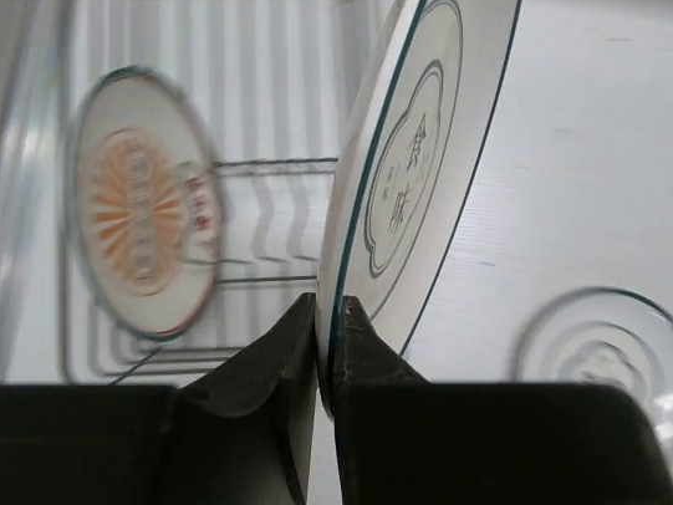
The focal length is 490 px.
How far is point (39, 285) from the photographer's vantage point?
469mm

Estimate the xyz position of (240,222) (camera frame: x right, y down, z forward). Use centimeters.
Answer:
(-9.2, -3.0, 47.5)

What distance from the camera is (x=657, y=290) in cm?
47.9

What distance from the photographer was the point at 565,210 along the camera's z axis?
48.4 centimetres

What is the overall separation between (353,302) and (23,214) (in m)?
0.474

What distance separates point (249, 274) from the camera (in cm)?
47.0

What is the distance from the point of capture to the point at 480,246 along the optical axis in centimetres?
47.9

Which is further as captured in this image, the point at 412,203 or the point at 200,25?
the point at 200,25

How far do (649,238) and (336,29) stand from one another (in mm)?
382

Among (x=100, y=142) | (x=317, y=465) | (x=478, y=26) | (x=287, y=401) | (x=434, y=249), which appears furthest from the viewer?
(x=317, y=465)

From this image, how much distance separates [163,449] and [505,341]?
475mm

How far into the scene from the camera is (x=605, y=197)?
48.6 cm

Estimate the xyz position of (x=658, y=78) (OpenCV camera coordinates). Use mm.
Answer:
(338, -182, 499)

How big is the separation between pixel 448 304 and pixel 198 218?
0.246 m

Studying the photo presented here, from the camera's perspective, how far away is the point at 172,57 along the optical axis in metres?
0.489

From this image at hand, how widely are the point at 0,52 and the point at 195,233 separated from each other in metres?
0.298

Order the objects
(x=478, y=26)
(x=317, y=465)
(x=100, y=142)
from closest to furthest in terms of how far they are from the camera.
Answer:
1. (x=478, y=26)
2. (x=100, y=142)
3. (x=317, y=465)

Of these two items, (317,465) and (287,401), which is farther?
(317,465)

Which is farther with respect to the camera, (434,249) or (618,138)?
(618,138)

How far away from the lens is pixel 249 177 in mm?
479

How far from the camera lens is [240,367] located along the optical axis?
0.292 ft

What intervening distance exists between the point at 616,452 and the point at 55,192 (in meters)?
0.539

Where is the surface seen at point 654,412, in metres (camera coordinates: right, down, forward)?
(0.313, 0.157, 0.468)
